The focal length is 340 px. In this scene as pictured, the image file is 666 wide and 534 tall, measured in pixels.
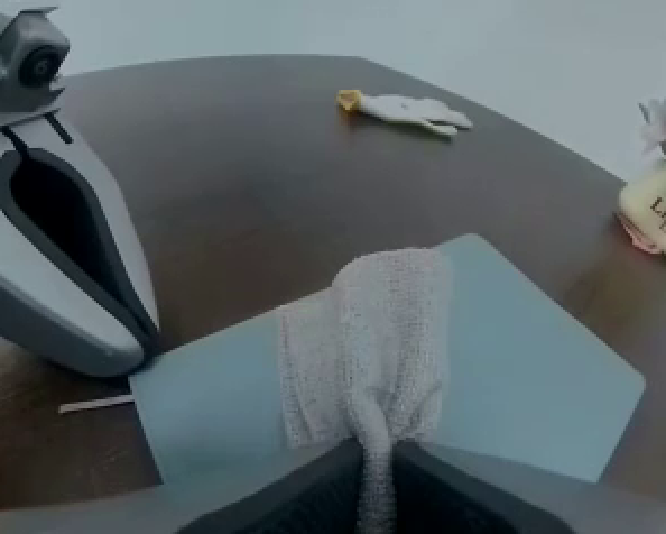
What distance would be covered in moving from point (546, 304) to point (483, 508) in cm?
17.1

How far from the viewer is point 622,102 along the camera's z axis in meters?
0.439

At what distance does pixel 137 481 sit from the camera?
0.110 metres

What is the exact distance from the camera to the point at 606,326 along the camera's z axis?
0.199m

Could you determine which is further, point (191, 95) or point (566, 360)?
point (191, 95)

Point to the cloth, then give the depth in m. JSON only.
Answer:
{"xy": [371, 337], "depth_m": 0.122}

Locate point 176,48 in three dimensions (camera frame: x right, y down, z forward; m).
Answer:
(-0.510, -0.688, 0.945)

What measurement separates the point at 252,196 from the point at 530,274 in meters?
0.227

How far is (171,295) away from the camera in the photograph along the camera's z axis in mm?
184

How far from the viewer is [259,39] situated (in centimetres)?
106.0

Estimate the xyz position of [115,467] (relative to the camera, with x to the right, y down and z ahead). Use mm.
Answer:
(-87, 77, 112)

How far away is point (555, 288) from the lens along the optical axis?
22.5cm

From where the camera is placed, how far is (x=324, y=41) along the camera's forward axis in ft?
3.310

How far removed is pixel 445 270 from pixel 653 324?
0.768ft

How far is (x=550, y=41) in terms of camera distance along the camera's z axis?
50.3cm

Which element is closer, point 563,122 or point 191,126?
point 191,126

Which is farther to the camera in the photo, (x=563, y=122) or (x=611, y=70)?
(x=563, y=122)

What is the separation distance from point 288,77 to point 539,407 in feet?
2.172

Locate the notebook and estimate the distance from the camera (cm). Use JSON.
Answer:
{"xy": [525, 355], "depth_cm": 16.0}
